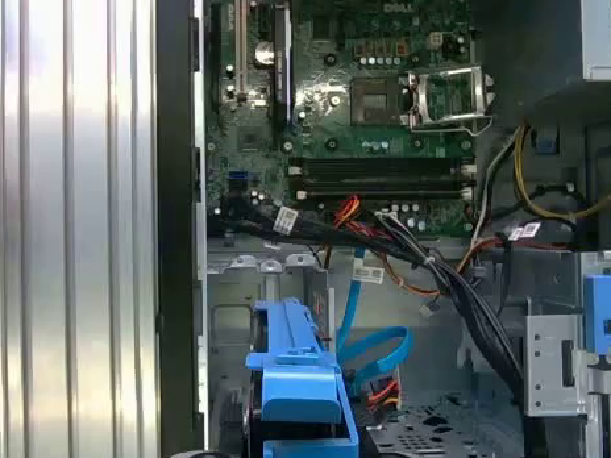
<question>What depth would a depth sensor at the camera report for the blue carrier at (299, 411)? Use cm. Digits only. Answer "N/A" if you can't see it.</question>
<answer>11.6</answer>
<question>The slatted table is how far from the camera? Use cm. Digits only. Answer "N/A" if you can't see it.</question>
<answer>44.9</answer>
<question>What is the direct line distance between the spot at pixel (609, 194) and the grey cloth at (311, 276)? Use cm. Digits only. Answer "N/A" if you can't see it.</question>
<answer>N/A</answer>
